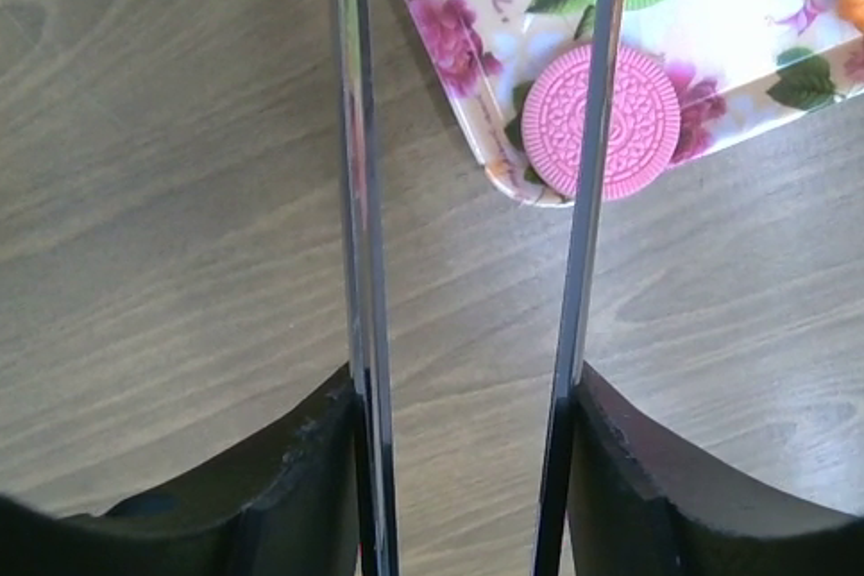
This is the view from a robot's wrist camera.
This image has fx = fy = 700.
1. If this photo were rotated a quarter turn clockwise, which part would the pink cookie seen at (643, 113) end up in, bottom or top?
bottom
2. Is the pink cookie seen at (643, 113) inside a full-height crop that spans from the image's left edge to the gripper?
no
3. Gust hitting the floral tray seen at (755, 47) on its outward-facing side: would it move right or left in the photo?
left
